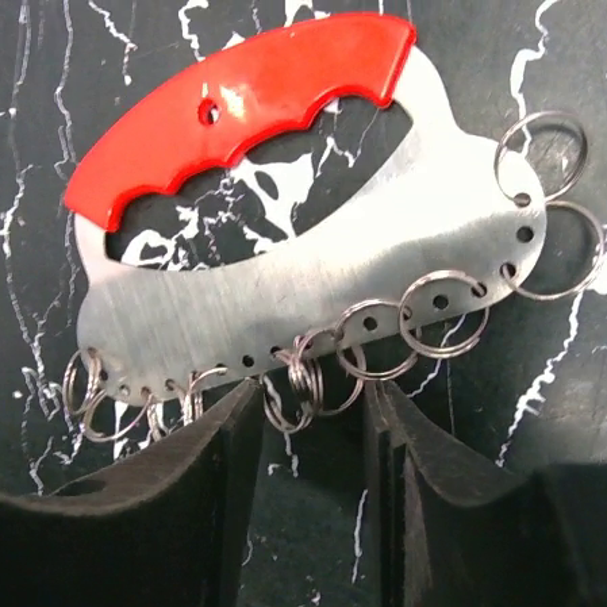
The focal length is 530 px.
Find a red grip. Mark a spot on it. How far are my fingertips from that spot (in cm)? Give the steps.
Where the fingertips would meet: pixel (312, 389), depth ≈ 14.9 cm
Red grip: pixel (269, 84), depth ≈ 14.1 cm
Ahead = object depth − fingertip depth = 14.1 − 14.9 = -0.8 cm
Right of the fingertips ≈ -1.1 cm
Down from the fingertips ≈ -8.2 cm
Distance = √(ahead² + right² + down²) = √((-0.8)² + (-1.1)² + (-8.2)²) = 8.3 cm
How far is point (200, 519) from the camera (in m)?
0.073
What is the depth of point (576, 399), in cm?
13.6
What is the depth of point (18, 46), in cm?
17.0
